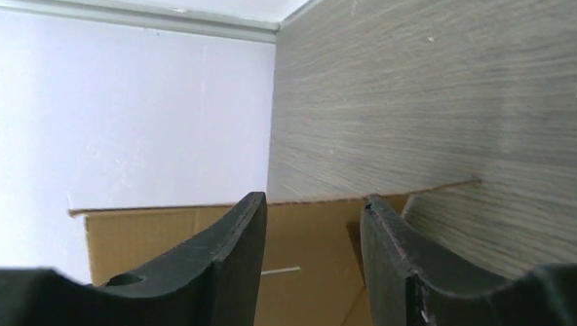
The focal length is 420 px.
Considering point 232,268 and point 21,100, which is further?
point 21,100

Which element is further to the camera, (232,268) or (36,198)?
(36,198)

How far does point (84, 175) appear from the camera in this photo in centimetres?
67.8

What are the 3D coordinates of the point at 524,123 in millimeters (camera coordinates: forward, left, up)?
(175, -103, 17)

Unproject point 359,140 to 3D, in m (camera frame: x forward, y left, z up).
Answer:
(0.340, -0.058, 0.018)

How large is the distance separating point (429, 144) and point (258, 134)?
0.508 m

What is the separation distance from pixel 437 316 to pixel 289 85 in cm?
51.7

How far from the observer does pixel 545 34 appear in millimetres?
165

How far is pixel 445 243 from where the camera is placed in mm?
226

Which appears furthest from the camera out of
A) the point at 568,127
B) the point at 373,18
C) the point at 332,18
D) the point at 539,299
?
the point at 332,18

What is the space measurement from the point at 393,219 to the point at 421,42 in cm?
17.8

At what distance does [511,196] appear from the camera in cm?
18.1

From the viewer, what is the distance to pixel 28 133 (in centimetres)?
65.3

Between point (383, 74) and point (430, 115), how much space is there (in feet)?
0.232

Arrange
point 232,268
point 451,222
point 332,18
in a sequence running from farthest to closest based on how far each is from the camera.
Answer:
point 332,18 > point 451,222 > point 232,268

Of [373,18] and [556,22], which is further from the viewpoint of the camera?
[373,18]

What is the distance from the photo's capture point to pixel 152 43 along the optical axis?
67.6 centimetres

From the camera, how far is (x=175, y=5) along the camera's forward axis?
0.628 meters

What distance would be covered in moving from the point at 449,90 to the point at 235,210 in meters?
0.155

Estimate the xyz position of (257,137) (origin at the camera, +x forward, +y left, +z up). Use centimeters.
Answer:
(73.4, 5.1, 4.4)

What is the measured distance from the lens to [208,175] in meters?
0.724

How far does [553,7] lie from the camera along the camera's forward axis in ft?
0.528

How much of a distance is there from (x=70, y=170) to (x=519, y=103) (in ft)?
2.167
